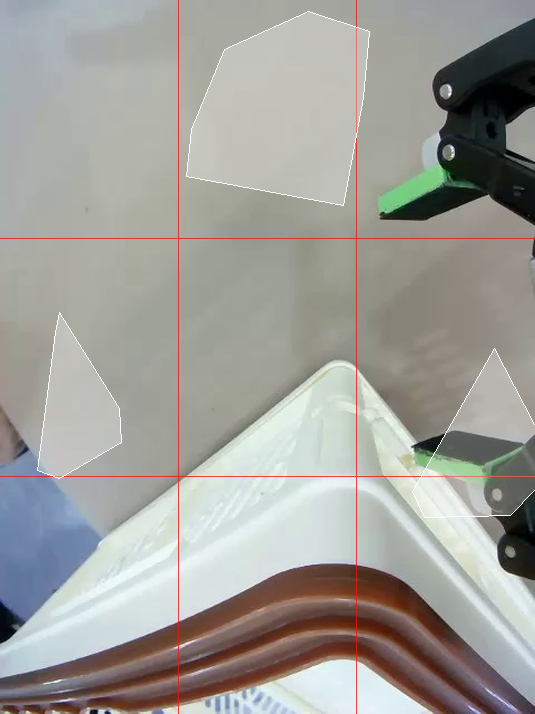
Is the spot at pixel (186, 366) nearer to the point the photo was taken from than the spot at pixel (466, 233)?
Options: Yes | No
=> No
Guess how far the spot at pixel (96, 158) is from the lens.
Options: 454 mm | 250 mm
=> 250 mm
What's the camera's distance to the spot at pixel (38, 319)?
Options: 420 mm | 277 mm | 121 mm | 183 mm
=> 277 mm
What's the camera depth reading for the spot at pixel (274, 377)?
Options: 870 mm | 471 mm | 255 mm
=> 255 mm
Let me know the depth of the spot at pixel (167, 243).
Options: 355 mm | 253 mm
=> 253 mm
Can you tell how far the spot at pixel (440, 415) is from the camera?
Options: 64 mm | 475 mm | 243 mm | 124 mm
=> 243 mm
